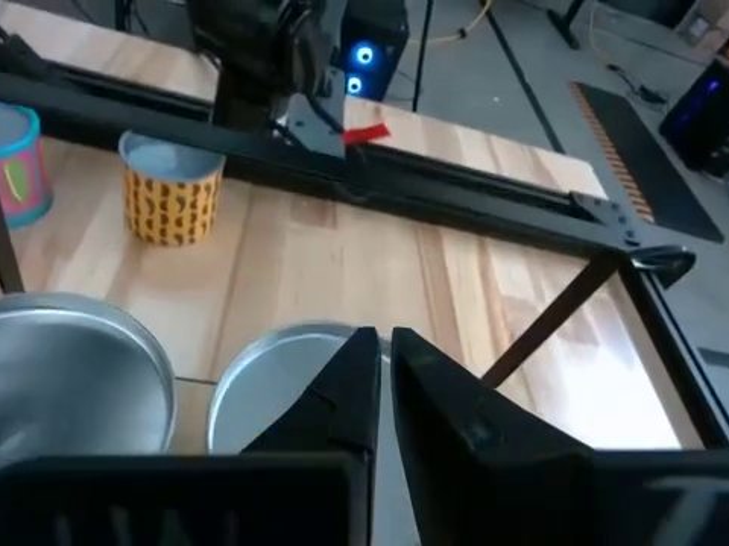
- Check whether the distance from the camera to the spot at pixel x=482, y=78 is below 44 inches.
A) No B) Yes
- A)
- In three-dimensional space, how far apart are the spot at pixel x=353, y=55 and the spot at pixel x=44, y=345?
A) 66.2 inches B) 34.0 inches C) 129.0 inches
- A)
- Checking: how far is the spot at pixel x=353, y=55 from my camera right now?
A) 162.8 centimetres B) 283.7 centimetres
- A)
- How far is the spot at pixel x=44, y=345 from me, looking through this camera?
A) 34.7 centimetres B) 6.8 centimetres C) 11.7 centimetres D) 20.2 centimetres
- C)
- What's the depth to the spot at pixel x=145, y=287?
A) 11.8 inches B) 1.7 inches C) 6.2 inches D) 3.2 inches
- A)
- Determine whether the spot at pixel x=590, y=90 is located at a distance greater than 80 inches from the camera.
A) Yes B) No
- A)
